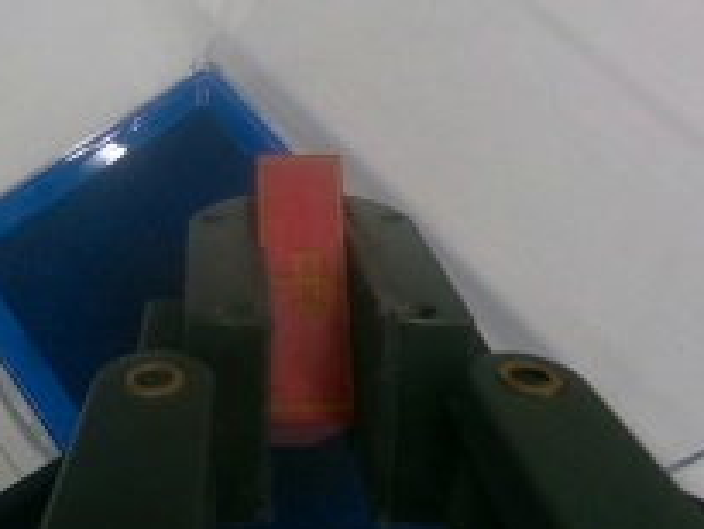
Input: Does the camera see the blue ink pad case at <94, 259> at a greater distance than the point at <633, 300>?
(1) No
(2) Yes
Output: 1
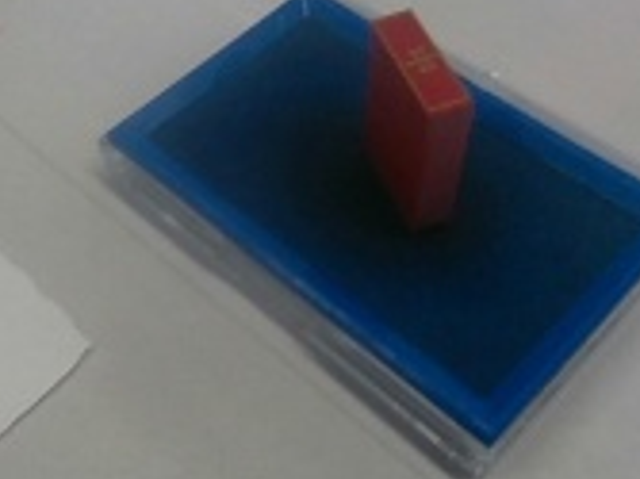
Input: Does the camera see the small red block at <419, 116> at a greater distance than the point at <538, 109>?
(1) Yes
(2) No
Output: 2
